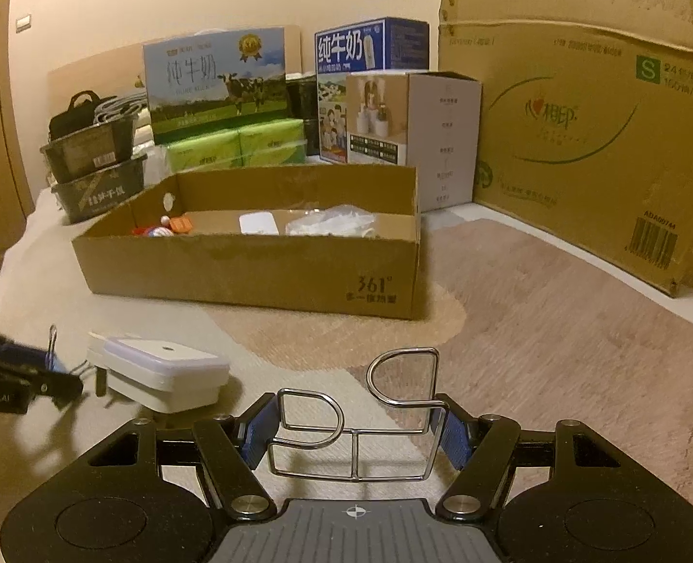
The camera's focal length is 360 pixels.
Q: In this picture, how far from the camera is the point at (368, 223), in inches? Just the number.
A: 13.9
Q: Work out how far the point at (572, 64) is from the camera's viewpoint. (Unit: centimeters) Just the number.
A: 29.1
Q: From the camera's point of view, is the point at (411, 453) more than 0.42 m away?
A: No
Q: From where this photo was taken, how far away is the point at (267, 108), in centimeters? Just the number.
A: 63.7
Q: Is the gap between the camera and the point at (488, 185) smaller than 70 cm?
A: Yes
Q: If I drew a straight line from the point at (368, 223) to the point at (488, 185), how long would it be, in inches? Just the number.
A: 8.8
